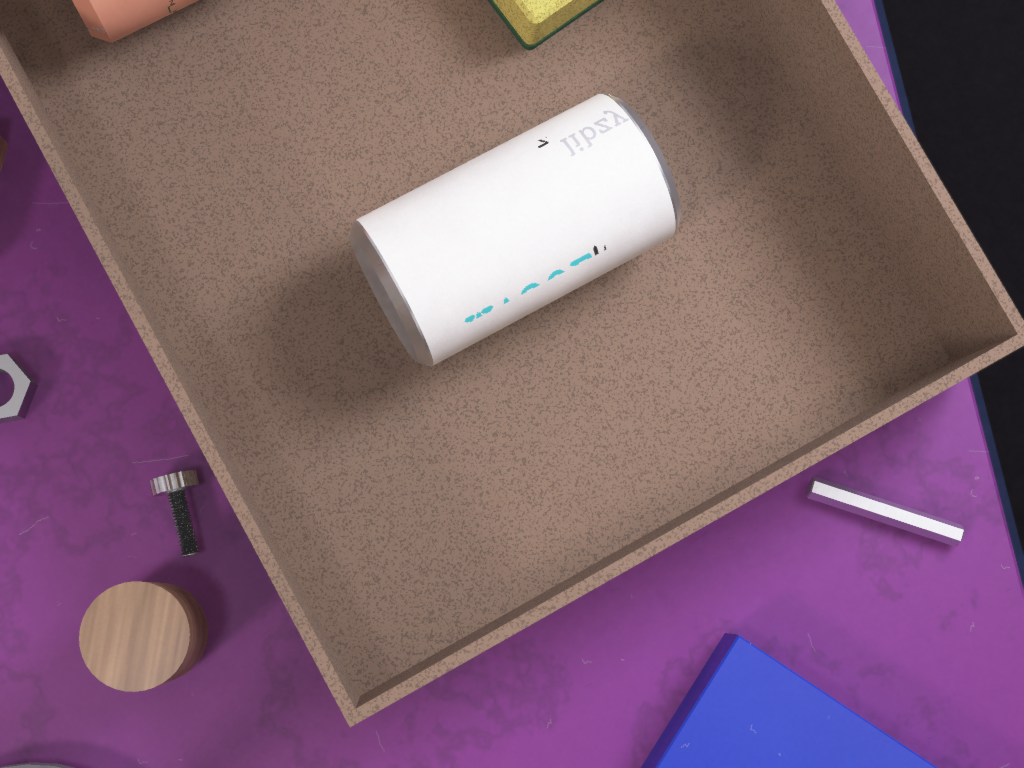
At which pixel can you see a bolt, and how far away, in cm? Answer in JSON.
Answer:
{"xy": [179, 505], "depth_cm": 62.6}

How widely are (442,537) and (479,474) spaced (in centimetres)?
3.1

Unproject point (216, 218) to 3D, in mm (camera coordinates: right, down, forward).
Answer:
(-125, -70, 652)

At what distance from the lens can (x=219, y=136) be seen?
65.7cm

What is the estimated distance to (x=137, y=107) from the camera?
65.6cm

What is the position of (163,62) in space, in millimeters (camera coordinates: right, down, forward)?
(-149, -138, 660)

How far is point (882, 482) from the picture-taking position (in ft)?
2.17

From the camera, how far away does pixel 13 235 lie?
648 mm

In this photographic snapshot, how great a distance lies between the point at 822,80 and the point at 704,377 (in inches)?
5.28

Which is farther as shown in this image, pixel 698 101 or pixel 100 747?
pixel 698 101

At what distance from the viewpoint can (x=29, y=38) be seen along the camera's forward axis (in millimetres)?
657

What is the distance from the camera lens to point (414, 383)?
64.9cm

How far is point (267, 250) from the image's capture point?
0.65 metres

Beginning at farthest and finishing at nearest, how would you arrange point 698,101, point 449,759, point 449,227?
point 698,101 > point 449,759 > point 449,227

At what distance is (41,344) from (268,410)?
0.324 ft

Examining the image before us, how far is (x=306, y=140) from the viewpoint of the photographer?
660mm

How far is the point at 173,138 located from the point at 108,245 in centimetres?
8.9

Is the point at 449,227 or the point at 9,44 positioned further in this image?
the point at 9,44
